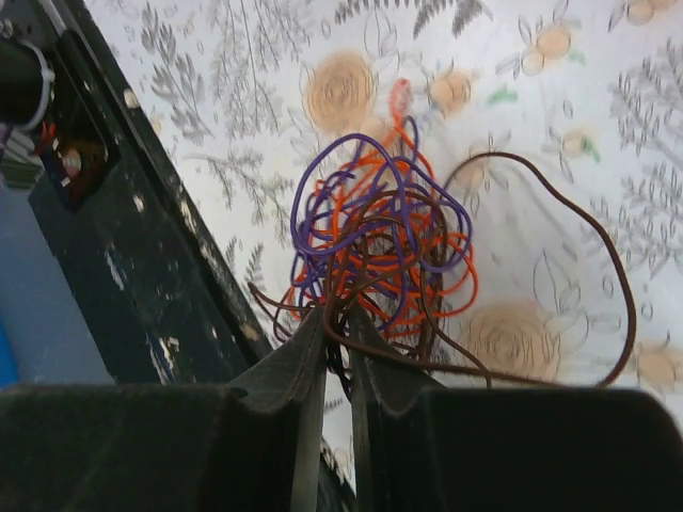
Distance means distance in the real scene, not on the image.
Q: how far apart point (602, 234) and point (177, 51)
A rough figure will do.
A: 26 centimetres
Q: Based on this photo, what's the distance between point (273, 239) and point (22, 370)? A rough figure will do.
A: 29 centimetres
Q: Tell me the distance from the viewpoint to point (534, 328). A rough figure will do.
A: 17 centimetres
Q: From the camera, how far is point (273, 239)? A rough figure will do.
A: 24 centimetres
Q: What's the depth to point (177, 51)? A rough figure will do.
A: 27 centimetres
